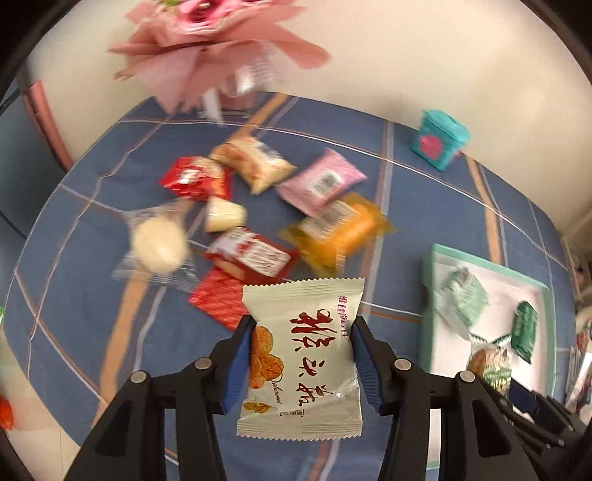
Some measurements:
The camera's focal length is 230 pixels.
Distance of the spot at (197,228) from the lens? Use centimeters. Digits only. 23.5
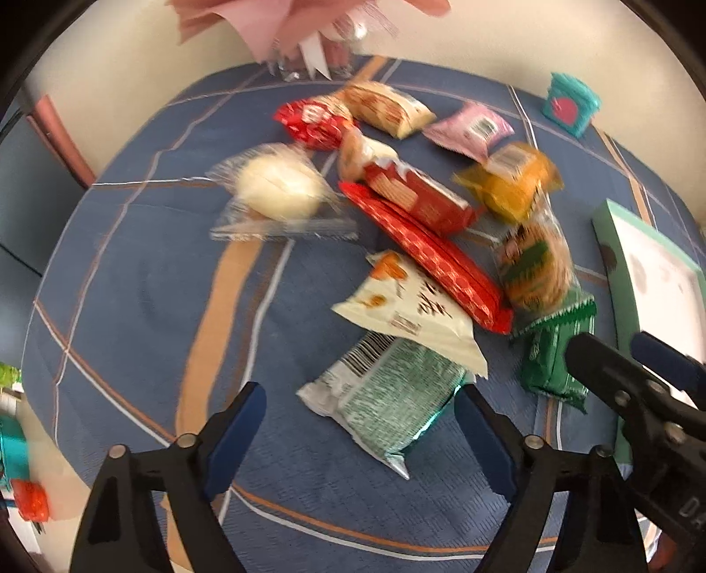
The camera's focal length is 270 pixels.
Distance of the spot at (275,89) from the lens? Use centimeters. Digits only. 28.1
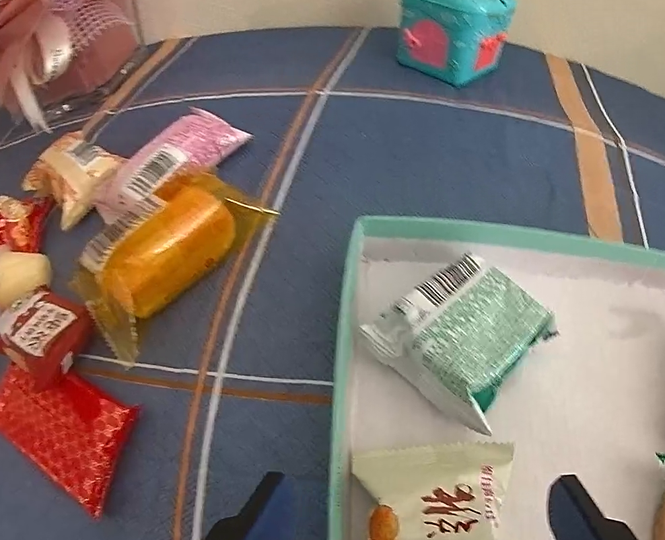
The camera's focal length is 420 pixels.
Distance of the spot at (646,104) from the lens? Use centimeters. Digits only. 32.4
